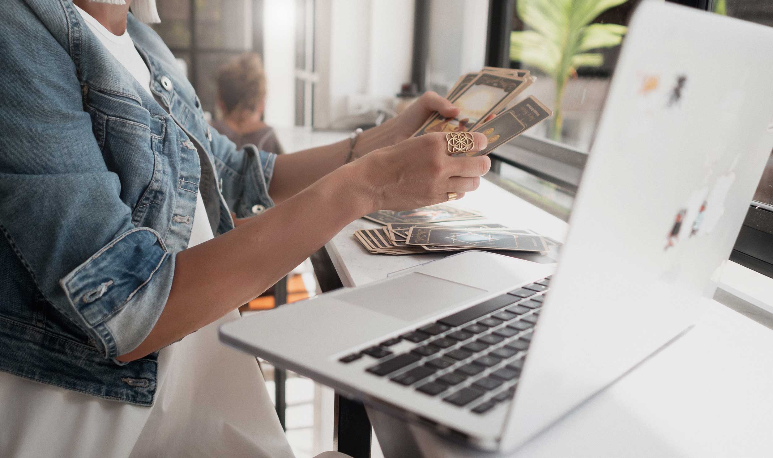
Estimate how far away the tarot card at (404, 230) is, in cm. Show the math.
Endpoints: (384, 230), (507, 230)
Actual size ≈ 20.9 cm
Apparent size = 507 − 384 = 123 px
Focal length ≈ 550 px
Distance = focal length × actual size / apparent size = 550 × 20.9 / 123 = 93.5 cm
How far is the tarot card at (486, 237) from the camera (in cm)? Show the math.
Endpoints: (408, 235), (546, 242)
Actual size ≈ 22.2 cm
Apparent size = √((546 − 408)² + (242 − 235)²) = 138 px
Distance = focal length × actual size / apparent size = 550 × 22.2 / 138 = 88.5 cm
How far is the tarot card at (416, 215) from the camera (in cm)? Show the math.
Endpoints: (369, 219), (474, 212)
Actual size ≈ 20.6 cm
Apparent size = √((474 − 369)² + (219 − 212)²) = 105 px
Distance = focal length × actual size / apparent size = 550 × 20.6 / 105 = 107.9 cm
